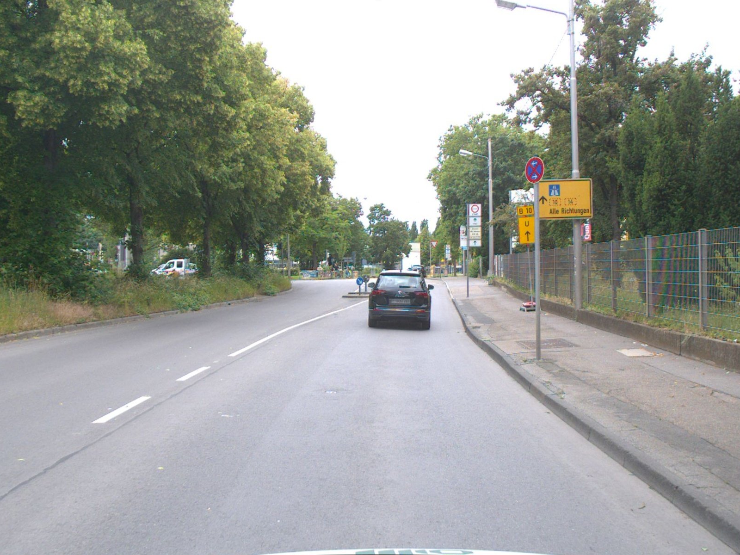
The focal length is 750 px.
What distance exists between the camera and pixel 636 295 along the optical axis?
599 inches

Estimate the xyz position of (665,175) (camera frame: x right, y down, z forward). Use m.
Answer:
(5.78, -1.89, 14.56)

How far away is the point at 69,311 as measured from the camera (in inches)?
737

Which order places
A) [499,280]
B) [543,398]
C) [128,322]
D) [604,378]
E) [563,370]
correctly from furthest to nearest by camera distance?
[499,280] → [128,322] → [563,370] → [604,378] → [543,398]

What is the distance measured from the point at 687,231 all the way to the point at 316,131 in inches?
1408

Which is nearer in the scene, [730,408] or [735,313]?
[730,408]

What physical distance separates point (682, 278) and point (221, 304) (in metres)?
21.3

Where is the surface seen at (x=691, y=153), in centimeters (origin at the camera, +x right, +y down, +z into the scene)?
(652, -240, 1509)

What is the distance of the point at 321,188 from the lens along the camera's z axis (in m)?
45.9

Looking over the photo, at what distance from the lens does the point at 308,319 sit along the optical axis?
24.0 meters

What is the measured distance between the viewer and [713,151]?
547 inches

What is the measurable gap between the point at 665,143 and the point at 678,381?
6.57m

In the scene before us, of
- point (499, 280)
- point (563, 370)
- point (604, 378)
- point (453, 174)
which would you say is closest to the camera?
point (604, 378)

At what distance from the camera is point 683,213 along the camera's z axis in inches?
568

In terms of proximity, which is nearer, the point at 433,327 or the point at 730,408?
the point at 730,408

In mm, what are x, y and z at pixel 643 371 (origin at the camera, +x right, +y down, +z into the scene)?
(3883, 1274, 10591)

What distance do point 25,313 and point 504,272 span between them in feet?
94.8

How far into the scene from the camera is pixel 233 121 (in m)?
22.2

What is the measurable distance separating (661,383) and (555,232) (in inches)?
920

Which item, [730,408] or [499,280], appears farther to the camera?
[499,280]

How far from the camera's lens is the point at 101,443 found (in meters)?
6.47

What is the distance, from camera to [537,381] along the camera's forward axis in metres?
10.2

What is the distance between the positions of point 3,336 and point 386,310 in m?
9.53
